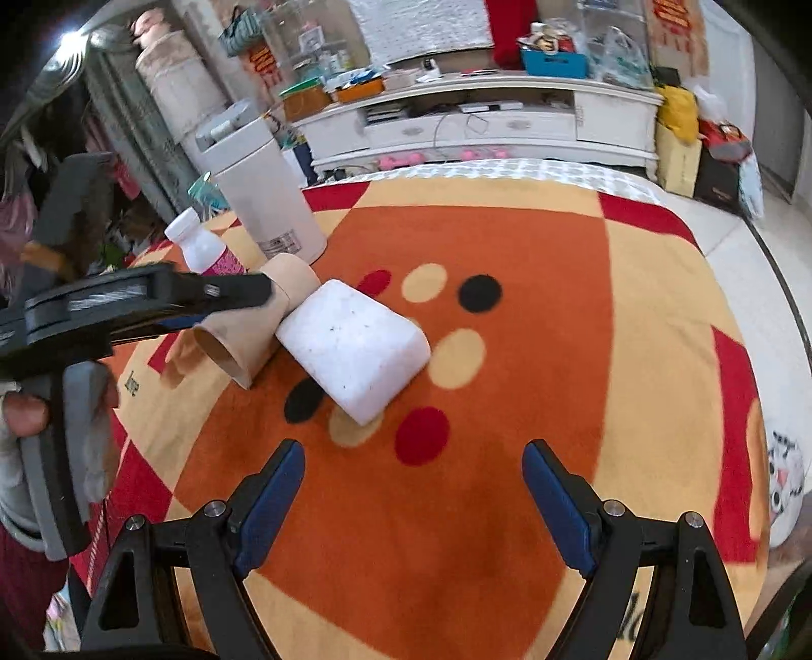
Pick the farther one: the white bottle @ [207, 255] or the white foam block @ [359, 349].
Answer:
the white bottle
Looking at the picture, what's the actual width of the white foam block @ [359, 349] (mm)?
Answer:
56 mm
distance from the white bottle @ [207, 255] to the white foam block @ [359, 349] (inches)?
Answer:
9.2 in
